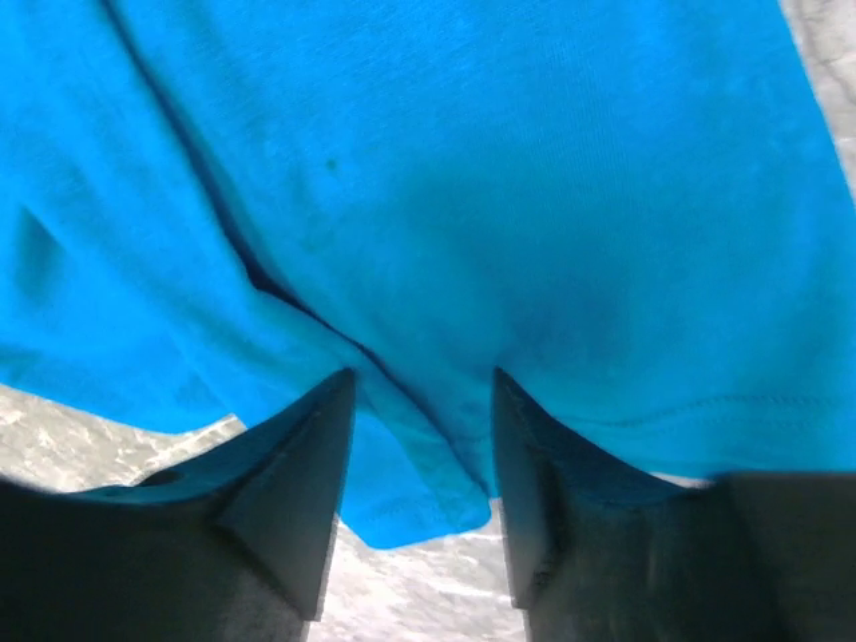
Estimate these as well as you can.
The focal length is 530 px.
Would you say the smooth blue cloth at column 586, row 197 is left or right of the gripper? right
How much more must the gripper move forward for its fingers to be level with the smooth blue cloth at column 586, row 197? 8mm
